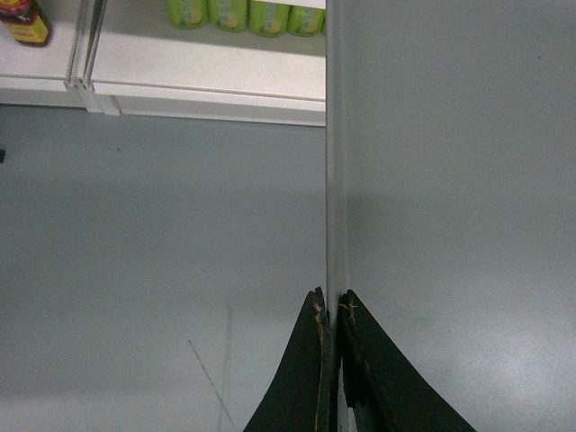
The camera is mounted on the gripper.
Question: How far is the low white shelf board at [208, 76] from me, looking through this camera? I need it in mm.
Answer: 902 mm.

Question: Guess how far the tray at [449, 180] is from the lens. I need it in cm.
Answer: 12.5 cm.

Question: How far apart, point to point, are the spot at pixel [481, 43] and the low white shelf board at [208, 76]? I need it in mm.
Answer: 865 mm.

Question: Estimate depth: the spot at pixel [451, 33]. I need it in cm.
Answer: 14.1 cm.

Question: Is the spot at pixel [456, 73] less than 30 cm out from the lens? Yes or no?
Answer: Yes.

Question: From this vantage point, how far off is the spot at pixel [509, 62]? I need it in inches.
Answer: 5.6 in.

